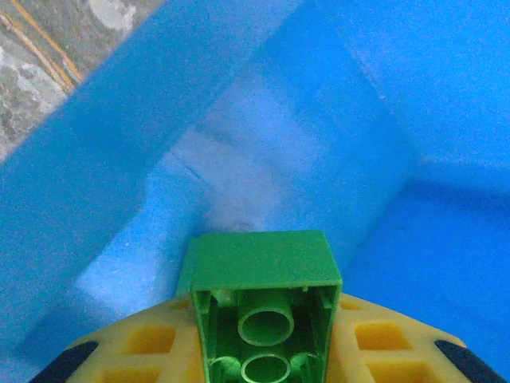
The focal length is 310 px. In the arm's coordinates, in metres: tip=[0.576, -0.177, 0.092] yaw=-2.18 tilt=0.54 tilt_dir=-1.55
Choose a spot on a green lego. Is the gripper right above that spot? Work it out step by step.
Green lego: at (265, 295)
Spot straight below the gripper: (263, 309)
Offset right in the picture ≈ -0.007 m
Offset up in the picture ≈ 0.013 m
Picture right, in the arm's axes = (cos(yaw), sin(yaw)) = (cos(-2.18), sin(-2.18)) = (-0.572, -0.820)
Picture up, in the arm's axes = (-sin(yaw), cos(yaw)) = (0.820, -0.572)
Move = offset right × picture right + offset up × picture up = -0.007 × (-0.572, -0.820) + 0.013 × (0.820, -0.572) = (0.015, -0.002) m
New position = tip + move = (0.576, -0.177) + (0.015, -0.002) = (0.591, -0.179) m
Length of the move = √(0.015² + (-0.002)²) = 0.015 m
Lined up (within 0.02 m)? 0.015 < 0.02, so yes
